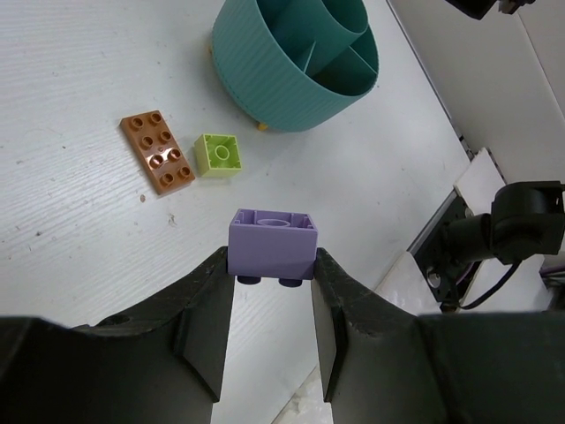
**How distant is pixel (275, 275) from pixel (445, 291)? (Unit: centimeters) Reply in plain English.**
Pixel (275, 275) lies at a distance from pixel (445, 291) of about 41.6 cm.

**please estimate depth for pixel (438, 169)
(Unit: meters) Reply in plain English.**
Pixel (438, 169) has a depth from the camera of 0.562 m.

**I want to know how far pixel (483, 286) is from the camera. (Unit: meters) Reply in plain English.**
Pixel (483, 286) sits 0.549 m from the camera.

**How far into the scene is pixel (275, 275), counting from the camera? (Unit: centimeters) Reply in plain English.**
Along the camera's viewing axis, pixel (275, 275) is 12.8 cm out.

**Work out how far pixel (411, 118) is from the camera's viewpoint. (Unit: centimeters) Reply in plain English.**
The range from the camera to pixel (411, 118) is 55.1 cm.

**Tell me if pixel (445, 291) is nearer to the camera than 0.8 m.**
Yep.

